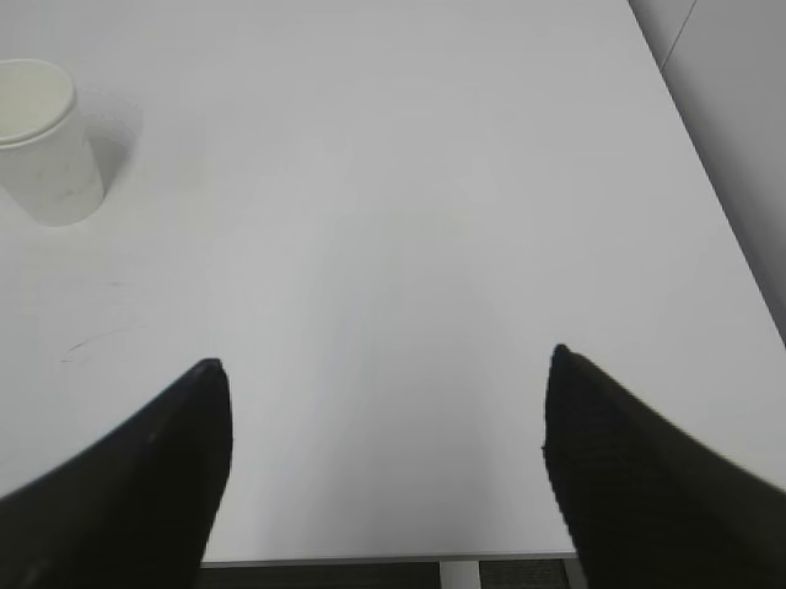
**How far is the cup in front of your fingers, counting only the gripper's forward direction?
a. 102.7 centimetres b. 14.0 centimetres c. 52.8 centimetres d. 27.2 centimetres**
d

**How much left-right adjustment before the fingers are lined up with the cup?
a. right 20.4 centimetres b. left 20.4 centimetres**
b

